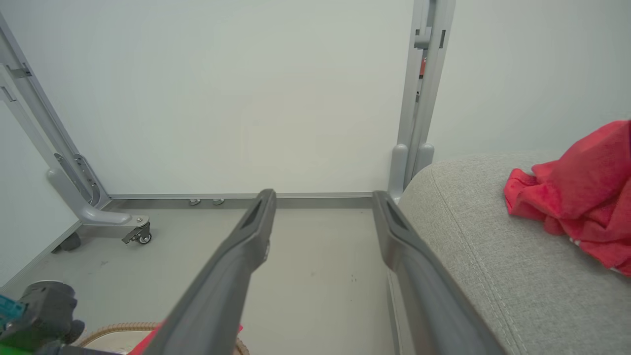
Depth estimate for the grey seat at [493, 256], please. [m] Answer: 0.214 metres
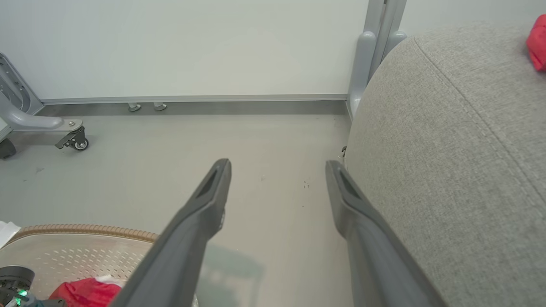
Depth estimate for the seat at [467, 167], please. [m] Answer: 0.143 metres
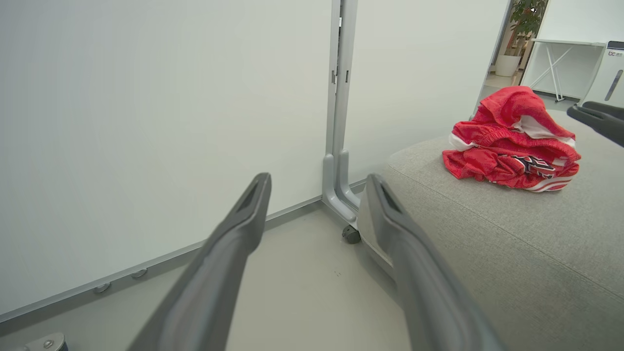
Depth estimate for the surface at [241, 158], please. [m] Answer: 0.601 metres
